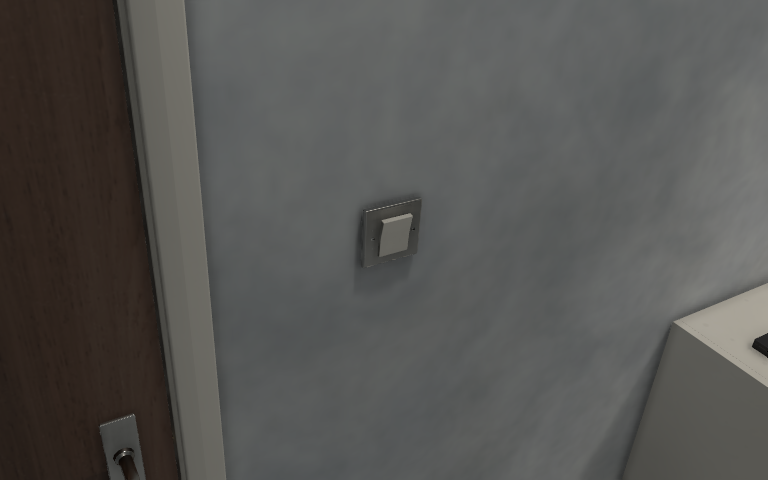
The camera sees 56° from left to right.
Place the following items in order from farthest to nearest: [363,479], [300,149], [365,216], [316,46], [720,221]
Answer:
1. [720,221]
2. [363,479]
3. [365,216]
4. [300,149]
5. [316,46]

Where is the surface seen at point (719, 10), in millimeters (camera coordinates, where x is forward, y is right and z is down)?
(1088, 503, -344)

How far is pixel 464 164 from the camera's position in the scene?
3.175 feet

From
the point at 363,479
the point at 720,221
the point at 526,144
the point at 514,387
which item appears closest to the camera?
the point at 526,144

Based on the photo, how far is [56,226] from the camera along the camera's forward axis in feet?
2.349

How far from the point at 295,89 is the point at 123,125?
7.25 inches

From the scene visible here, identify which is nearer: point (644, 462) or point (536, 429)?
point (536, 429)

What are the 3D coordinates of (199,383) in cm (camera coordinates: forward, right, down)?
(88.6, -22.5, 17.5)

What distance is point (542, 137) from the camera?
102.1cm

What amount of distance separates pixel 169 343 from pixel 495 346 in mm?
567

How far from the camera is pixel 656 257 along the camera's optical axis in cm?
133.1

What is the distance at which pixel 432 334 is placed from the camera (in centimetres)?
110.3

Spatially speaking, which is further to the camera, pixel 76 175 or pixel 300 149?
pixel 300 149

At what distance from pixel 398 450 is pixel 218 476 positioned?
13.13 inches

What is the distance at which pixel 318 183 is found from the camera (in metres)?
0.859

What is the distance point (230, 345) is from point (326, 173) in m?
0.250

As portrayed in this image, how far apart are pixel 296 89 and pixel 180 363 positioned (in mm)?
350

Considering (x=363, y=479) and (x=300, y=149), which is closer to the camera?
(x=300, y=149)

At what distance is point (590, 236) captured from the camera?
119.3 cm

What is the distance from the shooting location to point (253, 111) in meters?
0.771

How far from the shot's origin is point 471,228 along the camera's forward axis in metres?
1.035

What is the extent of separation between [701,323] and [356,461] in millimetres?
783

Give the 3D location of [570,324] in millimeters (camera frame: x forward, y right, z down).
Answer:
(1289, 332, 150)
